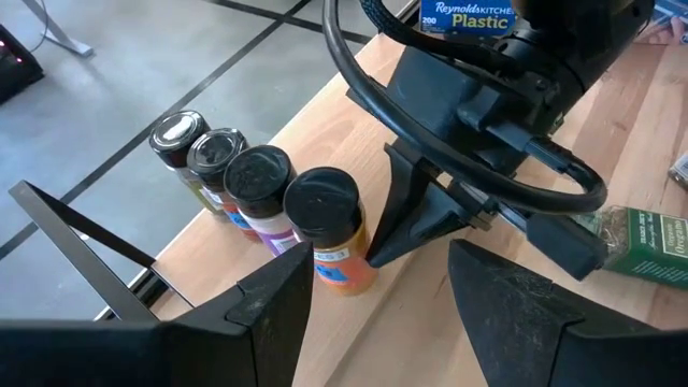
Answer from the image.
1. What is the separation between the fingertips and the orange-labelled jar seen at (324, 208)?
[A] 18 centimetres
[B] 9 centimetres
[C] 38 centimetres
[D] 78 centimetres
[B] 9 centimetres
